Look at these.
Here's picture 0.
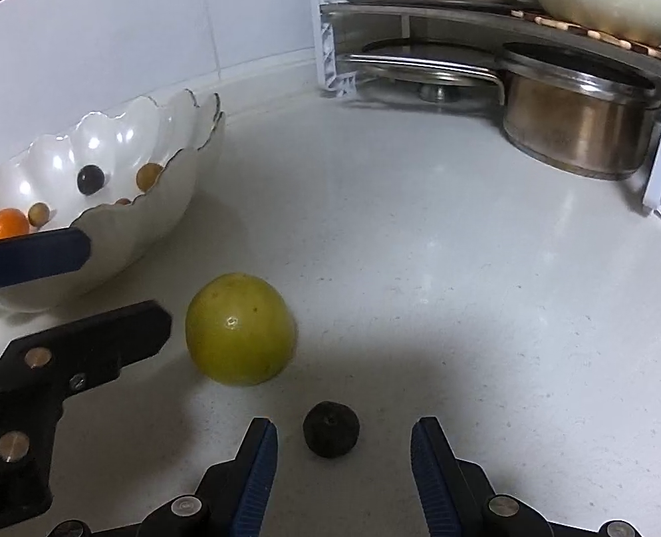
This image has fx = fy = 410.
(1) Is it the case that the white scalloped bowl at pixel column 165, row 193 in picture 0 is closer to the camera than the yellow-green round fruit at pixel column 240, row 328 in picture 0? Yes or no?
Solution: No
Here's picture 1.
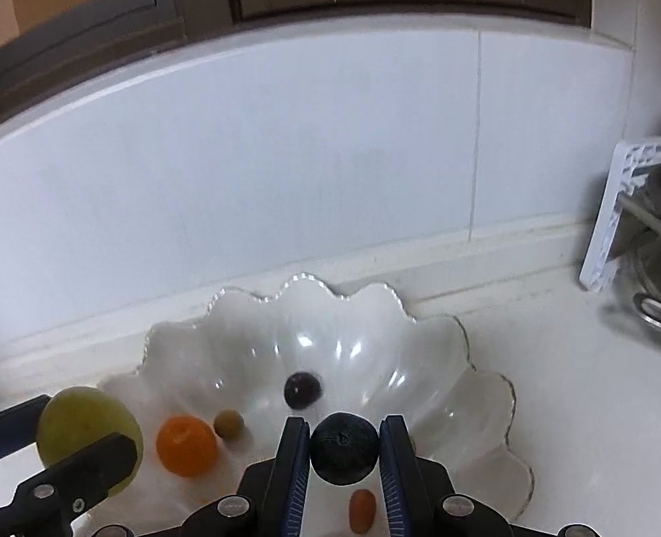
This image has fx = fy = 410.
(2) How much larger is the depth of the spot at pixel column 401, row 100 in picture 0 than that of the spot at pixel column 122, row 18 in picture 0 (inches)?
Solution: 4.8 inches
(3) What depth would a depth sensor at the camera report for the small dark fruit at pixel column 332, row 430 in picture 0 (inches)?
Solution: 5.7 inches
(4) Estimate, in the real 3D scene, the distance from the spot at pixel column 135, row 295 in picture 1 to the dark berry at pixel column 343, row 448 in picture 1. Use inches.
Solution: 11.4 inches
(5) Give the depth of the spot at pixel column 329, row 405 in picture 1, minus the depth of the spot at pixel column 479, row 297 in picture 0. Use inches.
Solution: 3.6 inches
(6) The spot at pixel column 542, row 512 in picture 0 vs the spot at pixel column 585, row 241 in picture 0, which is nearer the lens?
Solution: The spot at pixel column 542, row 512 in picture 0
